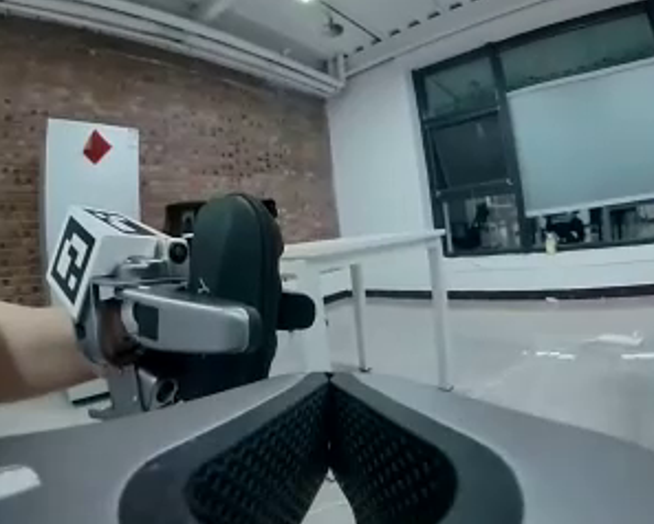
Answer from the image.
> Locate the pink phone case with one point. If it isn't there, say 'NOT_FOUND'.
NOT_FOUND
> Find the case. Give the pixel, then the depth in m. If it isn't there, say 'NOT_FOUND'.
(227,276), 0.19 m
